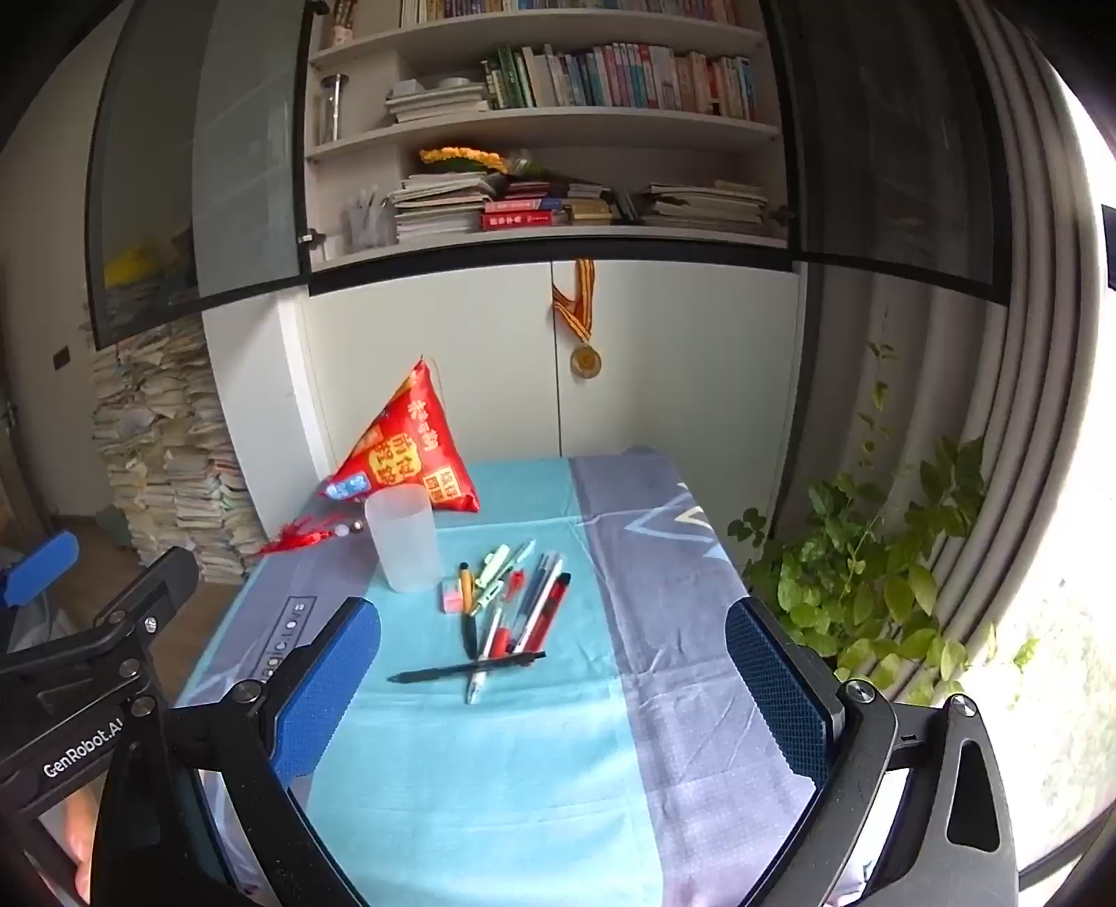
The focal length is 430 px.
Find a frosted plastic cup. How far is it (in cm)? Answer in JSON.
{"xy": [404, 534], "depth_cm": 39.5}
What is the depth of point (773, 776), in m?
0.226
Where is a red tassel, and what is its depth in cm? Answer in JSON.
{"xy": [296, 536], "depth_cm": 51.2}
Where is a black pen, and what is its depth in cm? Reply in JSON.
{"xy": [521, 659], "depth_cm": 34.0}
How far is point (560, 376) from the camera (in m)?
0.835
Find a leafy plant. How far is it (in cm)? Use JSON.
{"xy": [850, 590], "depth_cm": 50.5}
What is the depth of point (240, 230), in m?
0.532
